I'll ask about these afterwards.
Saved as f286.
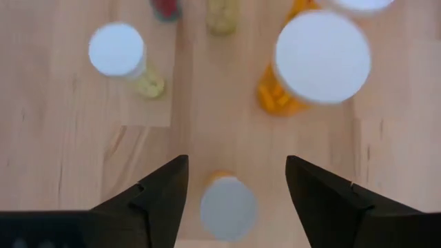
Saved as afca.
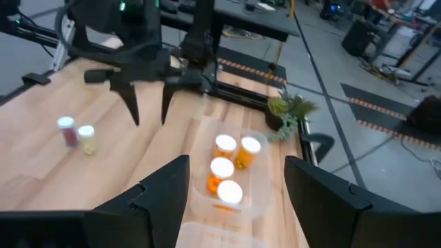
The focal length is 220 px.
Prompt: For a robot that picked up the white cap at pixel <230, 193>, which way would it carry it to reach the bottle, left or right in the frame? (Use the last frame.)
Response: left

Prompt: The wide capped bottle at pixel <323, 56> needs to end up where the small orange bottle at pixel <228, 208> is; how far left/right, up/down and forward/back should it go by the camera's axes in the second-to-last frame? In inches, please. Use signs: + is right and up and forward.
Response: (-1.7, -2.8, -0.1)

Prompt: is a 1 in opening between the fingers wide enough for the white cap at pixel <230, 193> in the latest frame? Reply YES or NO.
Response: NO

